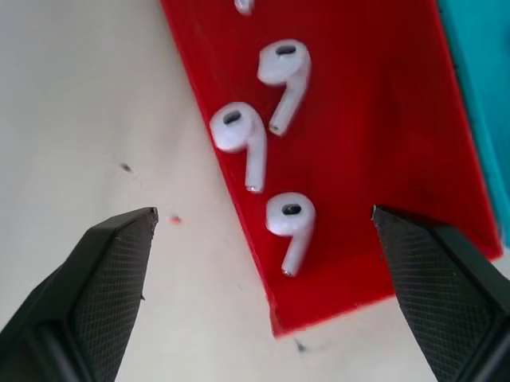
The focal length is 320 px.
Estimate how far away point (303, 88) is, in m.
0.13
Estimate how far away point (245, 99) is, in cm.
14.0
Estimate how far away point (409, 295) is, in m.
0.08
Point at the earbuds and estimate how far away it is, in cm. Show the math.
Pixel: (288, 227)
Endpoints: (290, 192), (290, 276)
Size in the image = 276 − 192 = 84 px
Actual size ≈ 3.4 cm
Distance = focal length × actual size / size in the image = 320 × 3.4 / 84 = 13.0 cm
